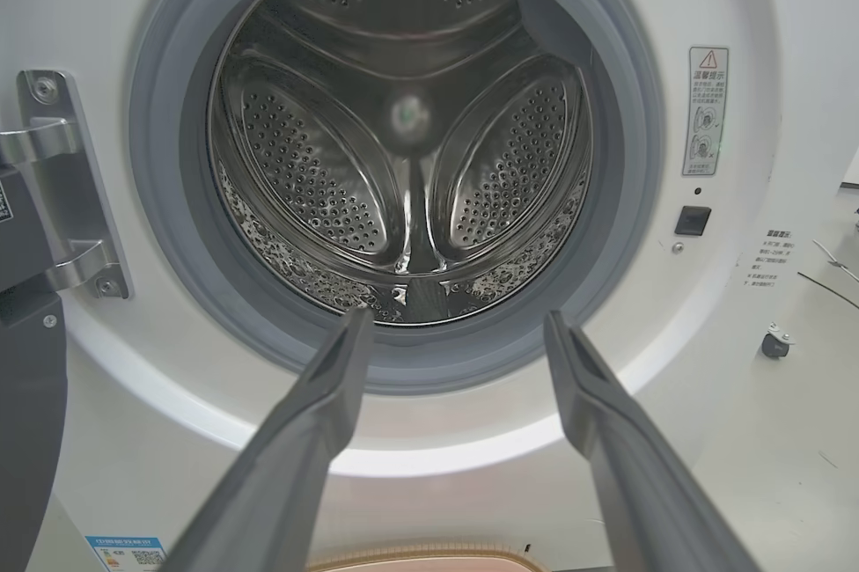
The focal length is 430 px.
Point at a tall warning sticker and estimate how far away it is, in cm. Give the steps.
Pixel: (706, 55)
Opposite edges: (701, 175), (710, 46)
Span in the image = sqrt((710 - 701)^2 + (175 - 46)^2) = 129 px
Real span: about 8.0 cm
Depth = focal length * real span / span in the image = 430 * 8.0 / 129 = 26.7 cm
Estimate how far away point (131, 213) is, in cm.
26.0
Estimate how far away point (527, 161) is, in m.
0.633
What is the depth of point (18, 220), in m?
0.209
